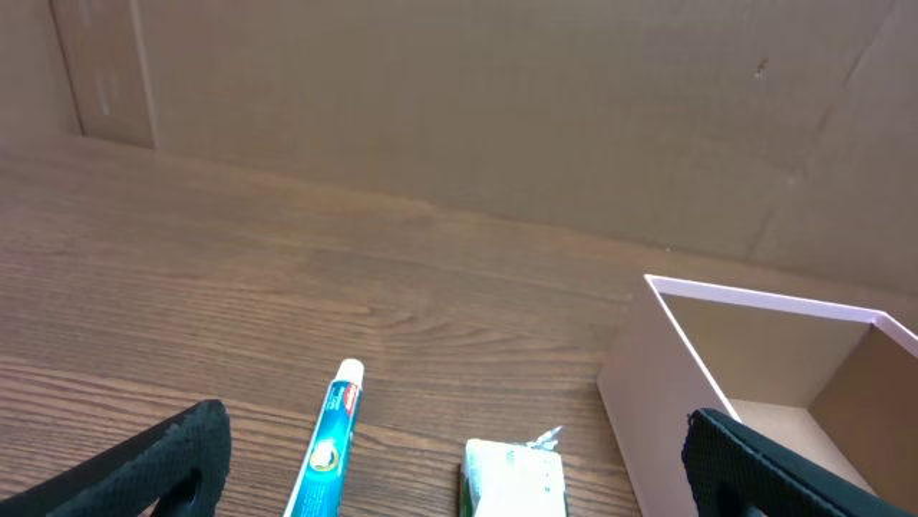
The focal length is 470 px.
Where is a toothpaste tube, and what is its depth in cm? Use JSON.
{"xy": [330, 440], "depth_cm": 26.1}
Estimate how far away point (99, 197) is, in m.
0.483
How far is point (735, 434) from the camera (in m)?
0.081
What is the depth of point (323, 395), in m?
0.312
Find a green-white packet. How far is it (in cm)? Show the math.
Position in the image: (509, 481)
Opposite edges: (462, 471), (562, 471)
Apparent size = 562 - 462 = 100 px
Real size: about 5.6 cm
Depth = focal length * real size / apparent size = 470 * 5.6 / 100 = 26.3 cm
